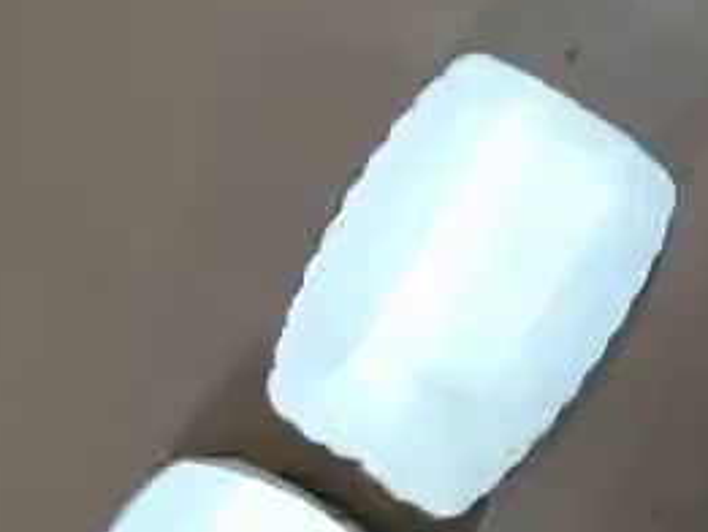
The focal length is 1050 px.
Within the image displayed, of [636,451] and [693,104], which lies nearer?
[693,104]

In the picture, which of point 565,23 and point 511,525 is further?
point 511,525

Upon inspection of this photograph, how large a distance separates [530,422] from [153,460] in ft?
0.502

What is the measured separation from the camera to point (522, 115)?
0.292 metres

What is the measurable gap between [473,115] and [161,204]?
131 millimetres

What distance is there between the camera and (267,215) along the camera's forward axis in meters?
0.368

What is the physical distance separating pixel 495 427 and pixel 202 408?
120 mm

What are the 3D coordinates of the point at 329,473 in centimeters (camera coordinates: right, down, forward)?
(-0.8, 7.4, 38.0)

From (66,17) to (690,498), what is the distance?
0.267 m

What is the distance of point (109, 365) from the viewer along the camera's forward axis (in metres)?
0.396

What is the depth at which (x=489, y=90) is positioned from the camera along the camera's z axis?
11.54 inches

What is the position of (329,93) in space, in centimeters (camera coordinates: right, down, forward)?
(-0.7, -5.7, 35.3)

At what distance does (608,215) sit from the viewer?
29.0 cm

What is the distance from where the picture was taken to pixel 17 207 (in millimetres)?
394

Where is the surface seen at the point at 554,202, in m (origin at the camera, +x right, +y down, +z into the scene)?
(0.057, -0.018, 0.295)

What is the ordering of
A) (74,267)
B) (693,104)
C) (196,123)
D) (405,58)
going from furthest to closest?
1. (74,267)
2. (196,123)
3. (405,58)
4. (693,104)

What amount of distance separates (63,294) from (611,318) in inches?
7.95

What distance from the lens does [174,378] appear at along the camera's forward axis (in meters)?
0.389

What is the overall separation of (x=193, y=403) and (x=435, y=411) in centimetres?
10.6

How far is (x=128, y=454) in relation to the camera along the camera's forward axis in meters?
0.401

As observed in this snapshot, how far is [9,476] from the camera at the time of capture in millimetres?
417

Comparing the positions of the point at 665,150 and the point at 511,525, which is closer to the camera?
the point at 665,150

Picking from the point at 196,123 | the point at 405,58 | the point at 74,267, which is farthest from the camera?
the point at 74,267
